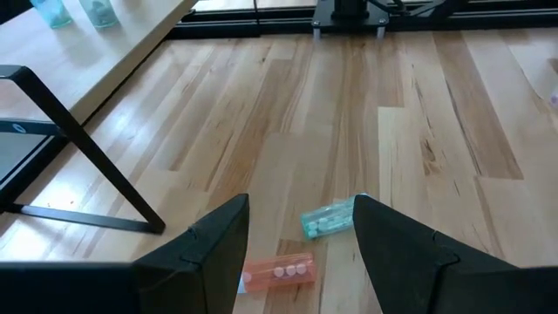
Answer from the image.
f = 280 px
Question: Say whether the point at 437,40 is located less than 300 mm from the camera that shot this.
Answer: Nope.

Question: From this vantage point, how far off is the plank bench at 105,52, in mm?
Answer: 220 mm.

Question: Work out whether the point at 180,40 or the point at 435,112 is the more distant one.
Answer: The point at 180,40.

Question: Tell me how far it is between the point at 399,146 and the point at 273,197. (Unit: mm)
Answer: 149 mm.

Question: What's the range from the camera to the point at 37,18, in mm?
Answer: 293 mm.

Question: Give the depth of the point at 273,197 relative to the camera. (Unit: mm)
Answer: 284 mm.

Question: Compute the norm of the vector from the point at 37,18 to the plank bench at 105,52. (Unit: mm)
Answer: 151 mm.

